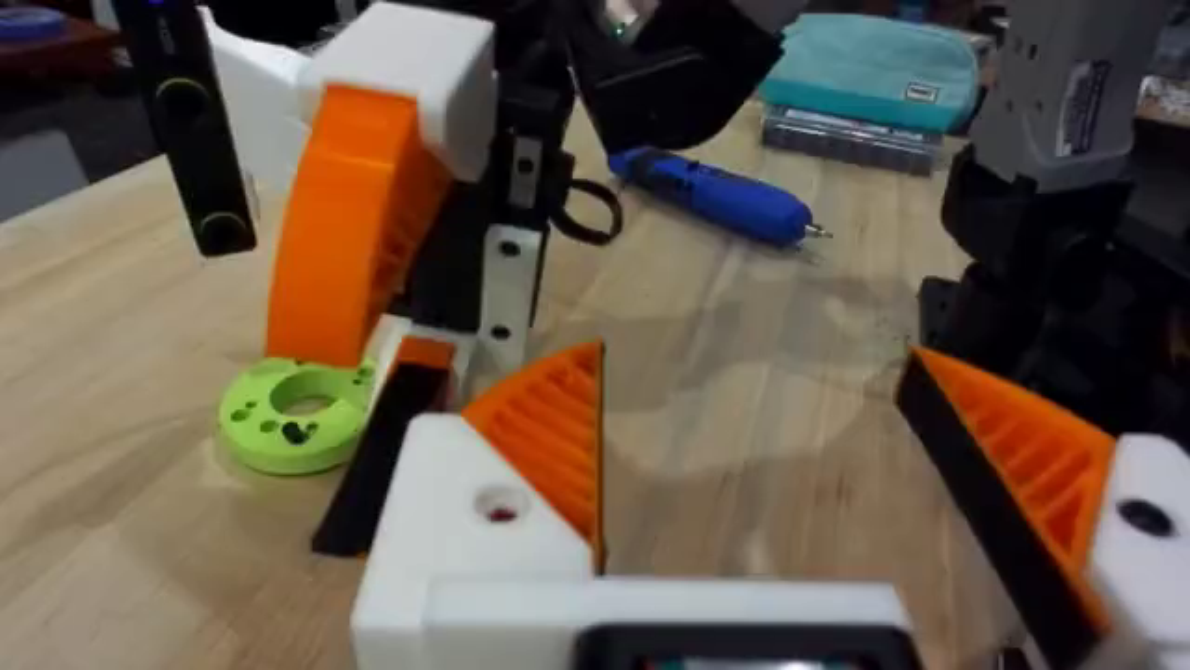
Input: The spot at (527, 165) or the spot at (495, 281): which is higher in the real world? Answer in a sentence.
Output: The one that's higher is the spot at (527, 165).
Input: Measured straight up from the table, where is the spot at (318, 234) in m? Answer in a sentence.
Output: Relative to the table, the height of the spot at (318, 234) is 0.218 metres.
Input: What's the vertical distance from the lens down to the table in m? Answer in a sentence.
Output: The camera is 0.287 metres above the table.
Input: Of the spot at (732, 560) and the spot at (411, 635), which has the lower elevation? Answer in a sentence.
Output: Of the spot at (732, 560) and the spot at (411, 635), the spot at (732, 560) is lower.
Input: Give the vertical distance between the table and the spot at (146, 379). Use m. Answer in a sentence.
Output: Relative to the table, the height of the spot at (146, 379) is 0.000 metres.
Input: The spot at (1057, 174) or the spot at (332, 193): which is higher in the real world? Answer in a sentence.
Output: The one that's higher is the spot at (332, 193).
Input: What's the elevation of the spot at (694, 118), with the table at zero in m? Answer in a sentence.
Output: Relative to the table, the height of the spot at (694, 118) is 0.186 metres.
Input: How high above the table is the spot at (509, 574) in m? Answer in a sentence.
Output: The spot at (509, 574) is 0.202 metres above the table.
